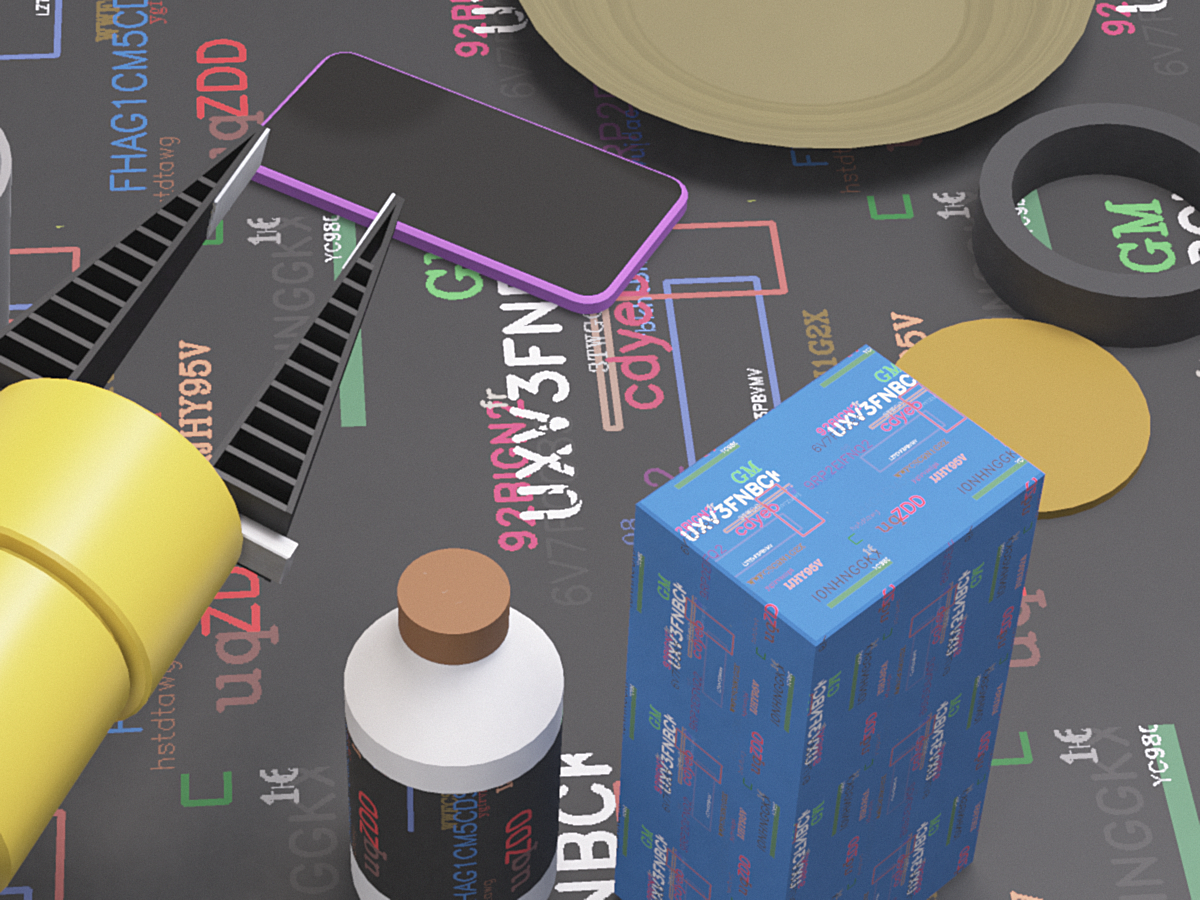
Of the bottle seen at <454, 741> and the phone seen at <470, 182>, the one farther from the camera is the phone.
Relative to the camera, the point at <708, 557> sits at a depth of 846 mm.
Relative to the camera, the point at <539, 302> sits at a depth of 1148 mm.
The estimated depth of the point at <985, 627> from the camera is 899 mm.
